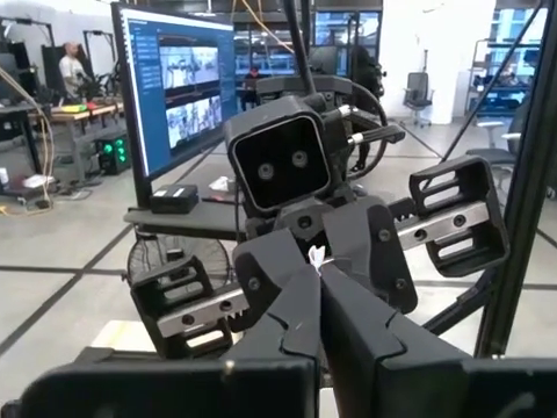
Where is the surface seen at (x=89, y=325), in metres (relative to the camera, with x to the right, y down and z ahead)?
(-1.094, 0.678, 2.166)

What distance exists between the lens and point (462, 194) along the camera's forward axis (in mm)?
207

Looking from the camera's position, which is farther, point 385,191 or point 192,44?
point 385,191

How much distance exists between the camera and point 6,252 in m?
3.01

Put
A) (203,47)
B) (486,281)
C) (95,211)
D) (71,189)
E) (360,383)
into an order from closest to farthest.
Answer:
(360,383), (486,281), (203,47), (95,211), (71,189)

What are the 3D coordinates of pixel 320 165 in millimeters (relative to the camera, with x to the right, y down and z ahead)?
(24, -24, 210)

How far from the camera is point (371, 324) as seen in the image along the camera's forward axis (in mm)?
69

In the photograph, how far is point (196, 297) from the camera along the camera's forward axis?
0.20 metres

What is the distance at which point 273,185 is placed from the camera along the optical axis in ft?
0.68

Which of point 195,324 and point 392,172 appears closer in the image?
point 195,324

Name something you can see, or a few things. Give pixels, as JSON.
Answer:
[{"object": "packet", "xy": [315, 261]}]

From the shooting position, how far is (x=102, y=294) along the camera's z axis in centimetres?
246.6

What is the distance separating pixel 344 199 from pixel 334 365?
0.13 metres

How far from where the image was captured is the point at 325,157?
8.23 inches

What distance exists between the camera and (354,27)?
4.98 m

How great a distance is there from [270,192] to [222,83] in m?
1.30

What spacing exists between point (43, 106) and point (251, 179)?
15.956ft
